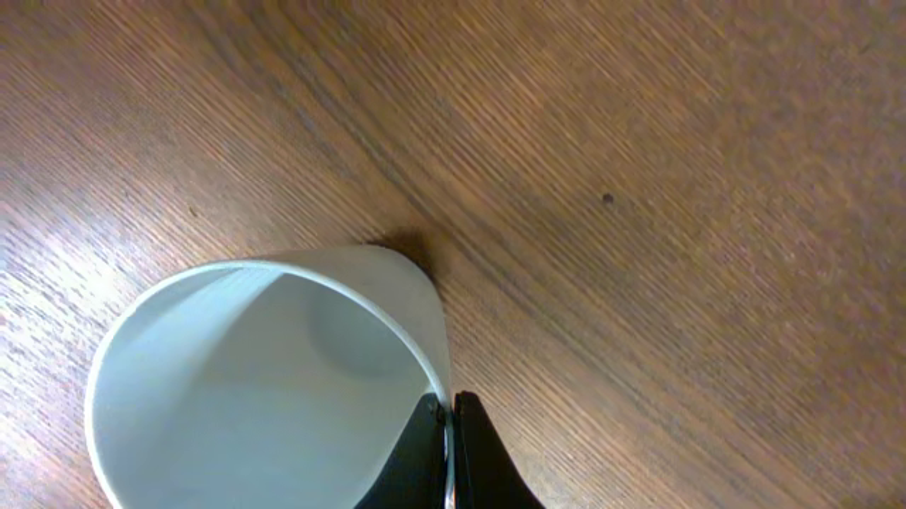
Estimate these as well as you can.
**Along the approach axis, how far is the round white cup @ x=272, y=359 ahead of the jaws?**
Around 1.9 inches

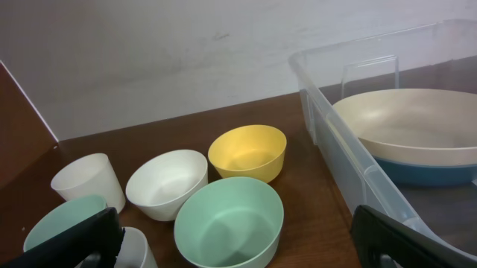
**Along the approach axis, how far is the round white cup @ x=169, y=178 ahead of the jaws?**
Around 9.9 inches

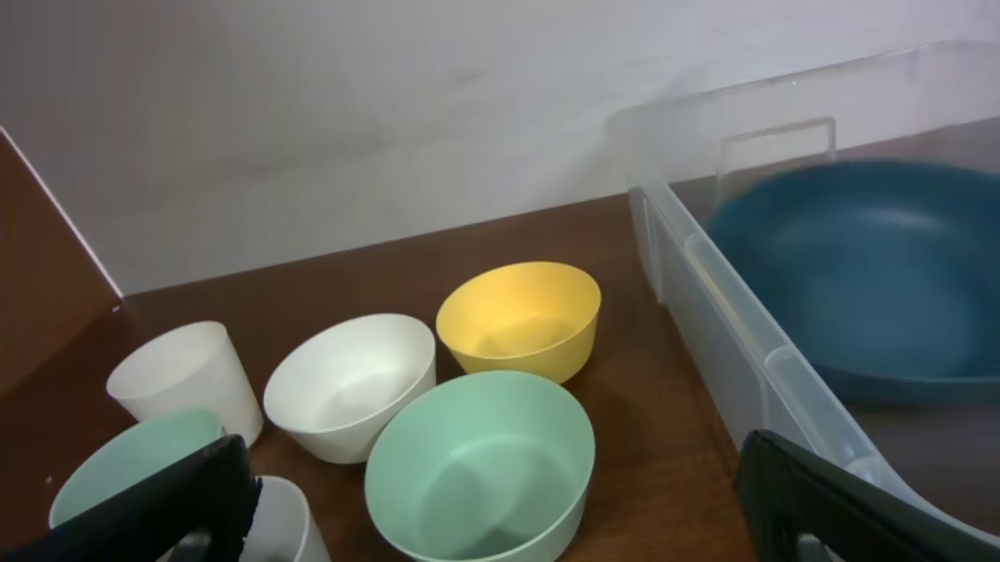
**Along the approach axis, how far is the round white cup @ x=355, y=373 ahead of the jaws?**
Around 9.9 inches

